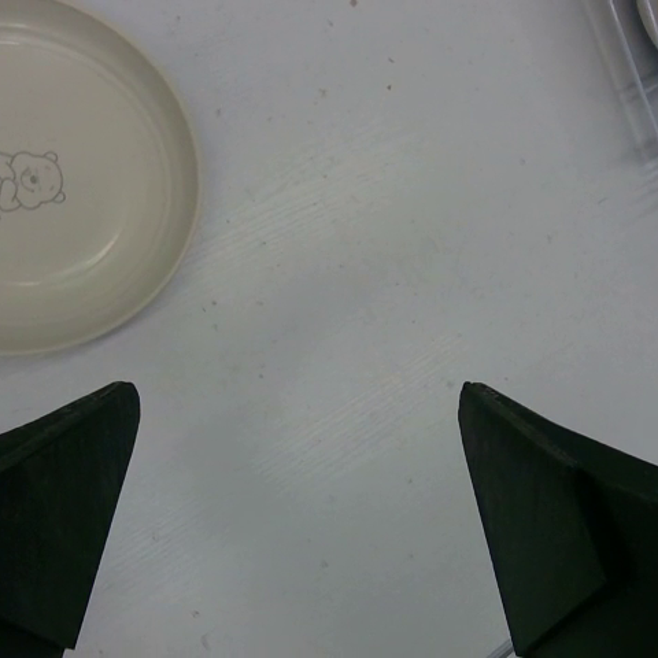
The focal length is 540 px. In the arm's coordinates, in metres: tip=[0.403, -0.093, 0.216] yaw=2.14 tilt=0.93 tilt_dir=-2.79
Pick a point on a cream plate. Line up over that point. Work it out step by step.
Cream plate: pixel (37, 165)
Spot straight below the gripper: (219, 366)
Offset right in the picture ≈ -0.110 m
Offset up in the picture ≈ 0.123 m
Picture right, in the arm's axes = (cos(yaw), sin(yaw)) = (cos(2.14), sin(2.14)) = (-0.539, 0.842)
Picture up, in the arm's axes = (-sin(yaw), cos(yaw)) = (-0.842, -0.539)
Move = offset right × picture right + offset up × picture up = -0.110 × (-0.539, 0.842) + 0.123 × (-0.842, -0.539) = (-0.044, -0.159) m
Goal = tip + move = (0.403, -0.093) + (-0.044, -0.159) = (0.359, -0.252) m
Length of the move = √((-0.044)² + (-0.159)²) = 0.165 m
Lined up already (within 0.02 m)? 0.165 ≥ 0.02, so no
